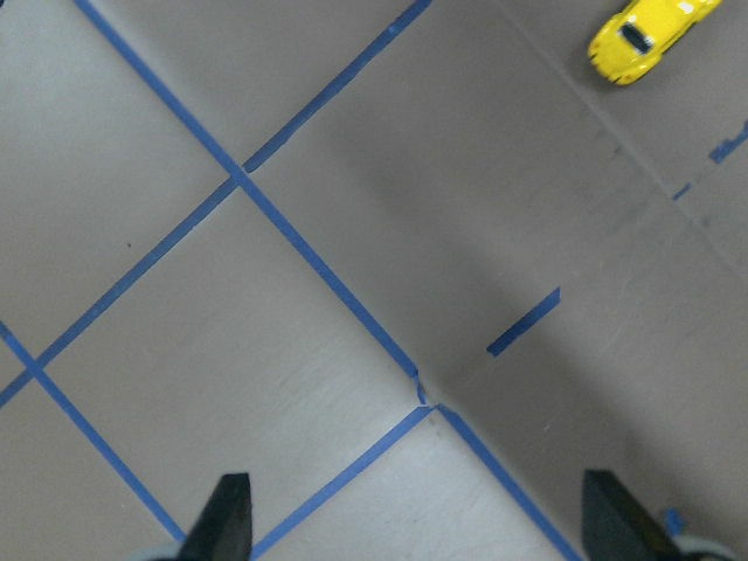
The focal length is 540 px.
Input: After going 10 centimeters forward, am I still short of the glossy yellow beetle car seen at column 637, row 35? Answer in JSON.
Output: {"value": true}
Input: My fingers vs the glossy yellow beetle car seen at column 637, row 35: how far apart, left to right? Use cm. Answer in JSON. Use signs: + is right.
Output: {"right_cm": 17.8}
